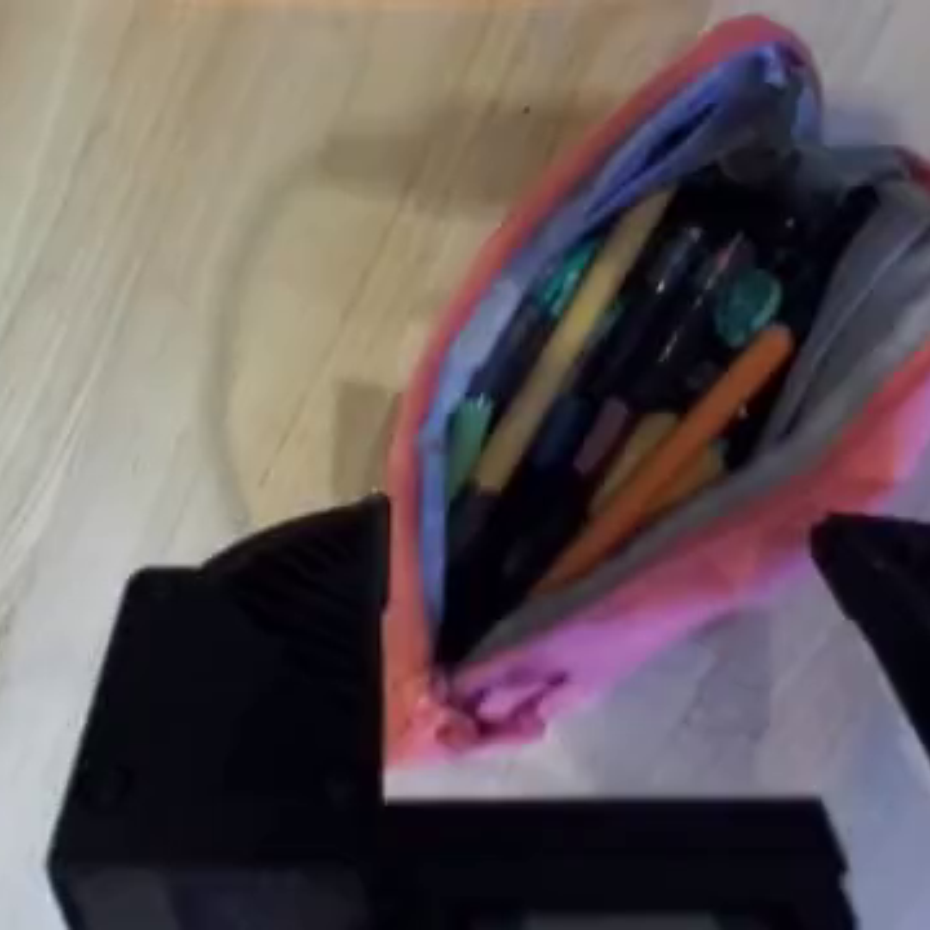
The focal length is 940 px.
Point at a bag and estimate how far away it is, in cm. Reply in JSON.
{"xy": [928, 269], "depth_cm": 21.0}
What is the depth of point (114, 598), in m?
0.343
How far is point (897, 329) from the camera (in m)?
0.209
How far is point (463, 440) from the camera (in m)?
0.262
